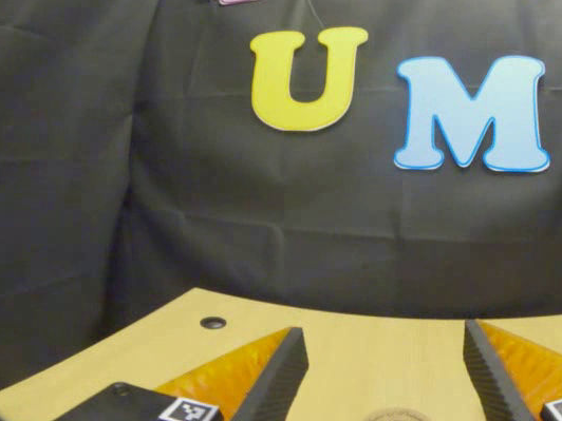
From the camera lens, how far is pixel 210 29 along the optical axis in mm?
1011

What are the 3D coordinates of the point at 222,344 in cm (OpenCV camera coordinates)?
(-14.2, 31.7, 66.0)

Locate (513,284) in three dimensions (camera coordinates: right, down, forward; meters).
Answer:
(0.583, 0.242, 0.708)

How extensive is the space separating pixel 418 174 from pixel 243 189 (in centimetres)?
49.6

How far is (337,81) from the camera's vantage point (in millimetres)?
860

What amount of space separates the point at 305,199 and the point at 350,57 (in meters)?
0.469

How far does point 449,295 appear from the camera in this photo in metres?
0.787

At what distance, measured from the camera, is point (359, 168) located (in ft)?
2.792

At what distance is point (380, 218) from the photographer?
84.2cm

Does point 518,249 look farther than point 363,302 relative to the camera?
No

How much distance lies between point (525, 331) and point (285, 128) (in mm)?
862

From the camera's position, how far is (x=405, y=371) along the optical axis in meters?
0.532

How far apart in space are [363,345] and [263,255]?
0.434 meters

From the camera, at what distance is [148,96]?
3.634 ft

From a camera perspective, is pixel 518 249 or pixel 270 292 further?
pixel 270 292

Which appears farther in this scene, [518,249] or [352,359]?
[518,249]

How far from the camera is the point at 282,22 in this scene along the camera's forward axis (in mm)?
911

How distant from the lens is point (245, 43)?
0.960 meters

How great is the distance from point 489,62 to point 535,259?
0.616 m

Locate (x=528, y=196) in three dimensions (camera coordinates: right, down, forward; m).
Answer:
(0.597, -0.025, 0.663)

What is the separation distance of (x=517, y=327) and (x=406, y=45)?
0.886 metres
